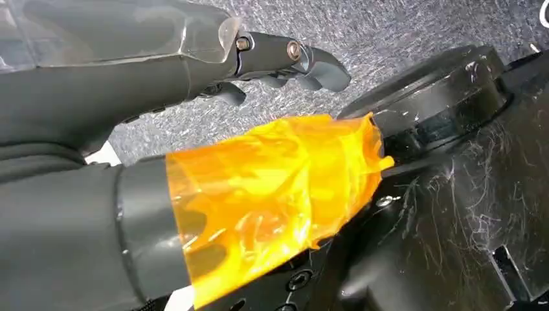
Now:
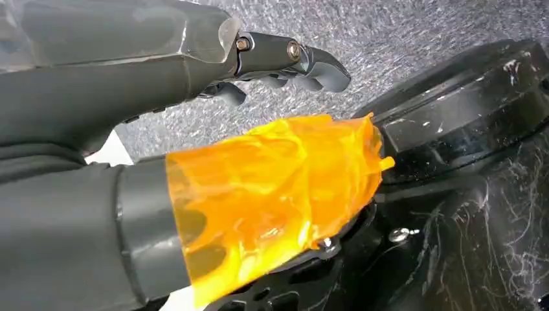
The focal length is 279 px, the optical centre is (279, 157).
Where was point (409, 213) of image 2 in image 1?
[393, 186]
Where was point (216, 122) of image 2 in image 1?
[206, 120]
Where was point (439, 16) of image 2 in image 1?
[419, 20]
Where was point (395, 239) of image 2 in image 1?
[381, 204]
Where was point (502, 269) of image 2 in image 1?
[464, 228]
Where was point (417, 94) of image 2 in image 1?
[398, 90]
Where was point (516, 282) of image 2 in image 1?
[476, 238]
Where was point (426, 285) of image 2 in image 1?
[405, 232]
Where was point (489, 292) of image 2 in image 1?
[453, 244]
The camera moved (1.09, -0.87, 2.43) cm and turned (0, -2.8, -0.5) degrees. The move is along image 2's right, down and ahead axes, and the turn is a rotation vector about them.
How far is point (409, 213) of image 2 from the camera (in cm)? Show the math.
Match in image 1: (393, 186)
Lens distortion: small
Without the rotation = (393, 186) rotated by (0, 2.8, 0.5) degrees = (409, 188)
Shift in y = 188 − 213 = -25 px
Pixels from centre = 188 − 157 = 31 px
Depth = (focal length × move down − pixels from centre × move ahead) / shift = (279 × (-0.87) − 31 × 2.43) / (-25) = (-242.73 − 75.33) / (-25) = -318.06 / (-25) = 12.7 cm
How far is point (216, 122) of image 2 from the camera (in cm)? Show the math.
Match in image 1: (206, 120)
Lens distortion: small
Without the rotation = (206, 120) rotated by (0, 2.8, 0.5) degrees = (221, 120)
Shift in x = 221 − 216 = 5 px, too small to triangulate
Depth ≈ 92.0 cm
